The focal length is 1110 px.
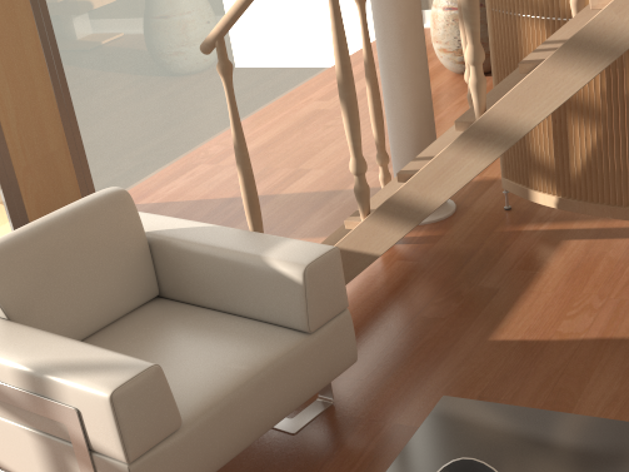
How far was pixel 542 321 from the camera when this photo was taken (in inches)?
149

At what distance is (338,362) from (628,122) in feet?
5.09

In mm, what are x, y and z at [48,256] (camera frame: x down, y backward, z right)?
(59, -3223, -759)

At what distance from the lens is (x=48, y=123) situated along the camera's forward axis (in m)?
5.22

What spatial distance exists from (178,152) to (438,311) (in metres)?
2.53

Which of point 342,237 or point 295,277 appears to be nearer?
point 295,277

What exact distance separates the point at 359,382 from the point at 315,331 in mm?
489

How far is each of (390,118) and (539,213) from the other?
2.44 ft

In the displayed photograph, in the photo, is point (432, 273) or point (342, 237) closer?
point (342, 237)

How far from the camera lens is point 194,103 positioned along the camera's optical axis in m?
6.19

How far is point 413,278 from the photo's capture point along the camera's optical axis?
13.9 ft

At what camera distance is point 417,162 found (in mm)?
3443

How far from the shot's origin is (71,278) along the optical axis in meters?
3.26

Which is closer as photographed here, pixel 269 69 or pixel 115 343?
pixel 115 343

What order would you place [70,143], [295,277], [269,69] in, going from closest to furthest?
[295,277] → [70,143] → [269,69]

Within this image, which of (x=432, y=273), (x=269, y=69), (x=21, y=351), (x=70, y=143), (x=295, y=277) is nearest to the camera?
(x=21, y=351)

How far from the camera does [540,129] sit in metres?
4.34

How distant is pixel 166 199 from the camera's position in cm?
551

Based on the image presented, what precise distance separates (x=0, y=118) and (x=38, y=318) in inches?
80.0

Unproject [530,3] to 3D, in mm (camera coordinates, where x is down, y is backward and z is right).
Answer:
(-870, -4153, 811)

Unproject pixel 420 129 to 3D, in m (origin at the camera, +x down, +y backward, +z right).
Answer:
(-0.44, -4.62, 0.44)

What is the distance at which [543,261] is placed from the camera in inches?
166

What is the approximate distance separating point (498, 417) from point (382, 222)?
86cm
